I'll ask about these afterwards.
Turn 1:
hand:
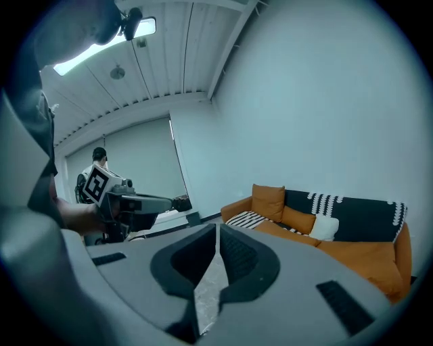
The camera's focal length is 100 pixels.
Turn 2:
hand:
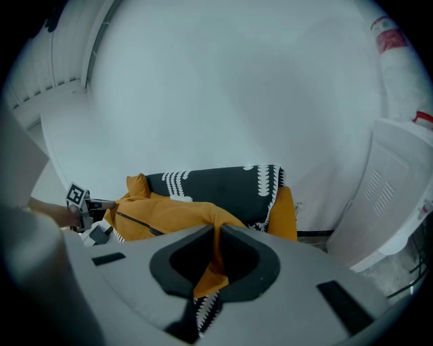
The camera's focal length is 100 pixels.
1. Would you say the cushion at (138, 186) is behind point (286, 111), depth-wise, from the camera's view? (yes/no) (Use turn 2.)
Yes.
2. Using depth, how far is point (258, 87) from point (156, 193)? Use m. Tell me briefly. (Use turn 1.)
Just about 2.53 m.
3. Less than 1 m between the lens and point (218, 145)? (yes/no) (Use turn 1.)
No.
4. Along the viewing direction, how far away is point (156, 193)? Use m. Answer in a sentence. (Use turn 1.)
The depth is 1.96 m.
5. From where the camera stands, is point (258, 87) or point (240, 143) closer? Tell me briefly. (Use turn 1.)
Closer: point (258, 87)
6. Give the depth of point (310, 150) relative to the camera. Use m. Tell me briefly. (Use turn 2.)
Estimated at 0.31 m.
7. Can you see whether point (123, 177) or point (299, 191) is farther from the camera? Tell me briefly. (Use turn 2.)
Farther: point (123, 177)
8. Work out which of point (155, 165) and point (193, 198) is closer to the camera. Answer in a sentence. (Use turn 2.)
Pretty sure it's point (193, 198).
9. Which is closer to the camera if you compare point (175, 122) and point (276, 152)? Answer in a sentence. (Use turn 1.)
Point (276, 152) is the nearer one.
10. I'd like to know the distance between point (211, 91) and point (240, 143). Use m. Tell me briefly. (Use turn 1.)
About 1.40 m apart.
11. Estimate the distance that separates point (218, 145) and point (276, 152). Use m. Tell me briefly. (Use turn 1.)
Roughly 1.30 m in a straight line.
